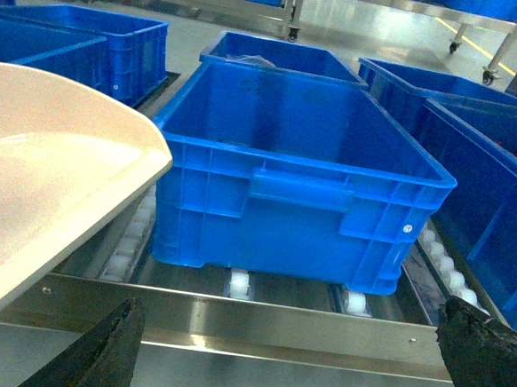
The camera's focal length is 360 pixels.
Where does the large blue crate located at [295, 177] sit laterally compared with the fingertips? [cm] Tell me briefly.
3.1 cm to the right.
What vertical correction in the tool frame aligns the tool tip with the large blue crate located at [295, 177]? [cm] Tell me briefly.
You'd move 7.2 cm down.
